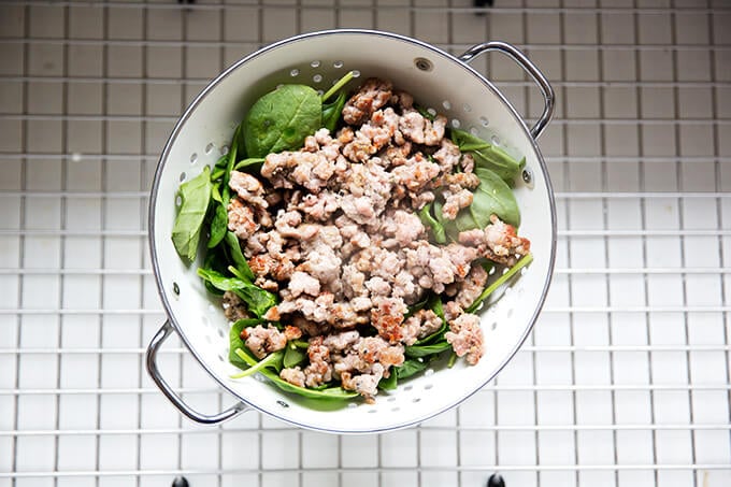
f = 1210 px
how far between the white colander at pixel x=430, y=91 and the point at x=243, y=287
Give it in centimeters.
approx 18 cm
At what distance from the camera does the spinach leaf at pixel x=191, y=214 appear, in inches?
Somewhere near 30 in.
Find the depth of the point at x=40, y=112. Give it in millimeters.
I'd say 887 mm.
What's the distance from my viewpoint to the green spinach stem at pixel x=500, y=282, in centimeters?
80 cm.
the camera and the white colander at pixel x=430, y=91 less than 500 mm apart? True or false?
False
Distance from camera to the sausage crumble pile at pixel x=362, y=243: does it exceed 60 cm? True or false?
True
